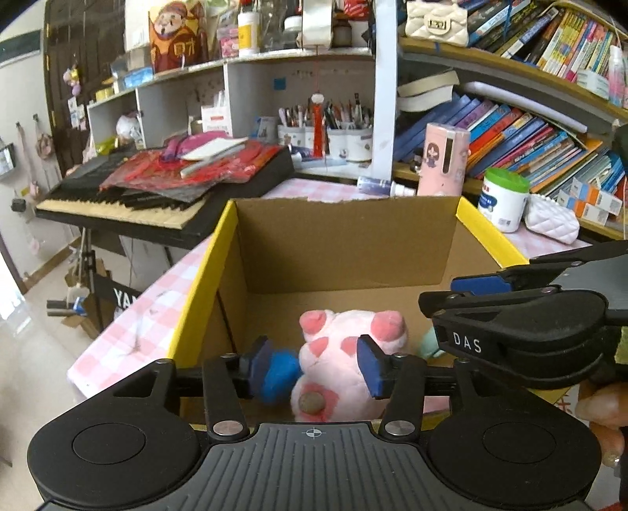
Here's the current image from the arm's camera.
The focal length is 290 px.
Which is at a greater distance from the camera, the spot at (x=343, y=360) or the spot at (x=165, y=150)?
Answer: The spot at (x=165, y=150)
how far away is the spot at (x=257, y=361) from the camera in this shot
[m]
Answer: 0.109 meters
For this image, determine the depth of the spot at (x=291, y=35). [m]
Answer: 0.564 meters
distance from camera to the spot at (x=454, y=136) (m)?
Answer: 0.410 meters
